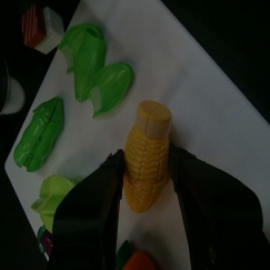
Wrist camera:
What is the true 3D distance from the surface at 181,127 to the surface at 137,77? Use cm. 5.7 cm
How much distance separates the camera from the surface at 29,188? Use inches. 9.7 in
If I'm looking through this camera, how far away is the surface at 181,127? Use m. 0.154 m
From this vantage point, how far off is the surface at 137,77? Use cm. 17.2 cm
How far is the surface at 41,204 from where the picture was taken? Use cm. 17.7 cm
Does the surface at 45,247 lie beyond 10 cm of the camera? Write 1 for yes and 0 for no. 1
